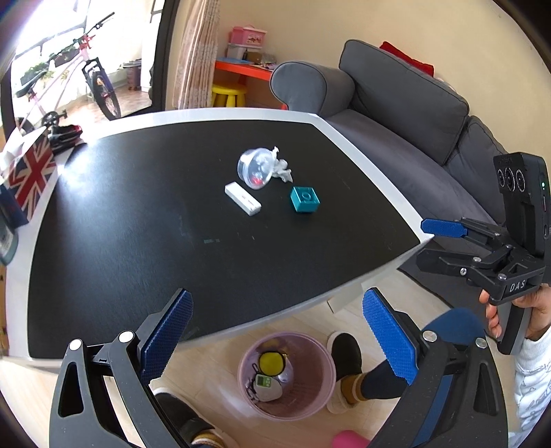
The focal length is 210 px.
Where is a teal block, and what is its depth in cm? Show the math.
Pixel: (305, 199)
Edge pixels: (291, 199), (318, 199)
Apparent size = 318 - 291 = 27 px
Actual size ≈ 4.0 cm
Distance = focal length · actual size / apparent size = 210 · 4.0 / 27 = 31.1 cm
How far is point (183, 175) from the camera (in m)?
0.294
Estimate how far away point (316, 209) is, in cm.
30.4
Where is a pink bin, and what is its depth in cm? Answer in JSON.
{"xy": [287, 376], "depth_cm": 51.7}
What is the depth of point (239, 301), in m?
0.203
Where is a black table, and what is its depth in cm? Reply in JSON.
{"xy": [138, 241], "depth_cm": 20.9}
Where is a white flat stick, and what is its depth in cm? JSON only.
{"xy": [243, 198], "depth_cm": 27.9}
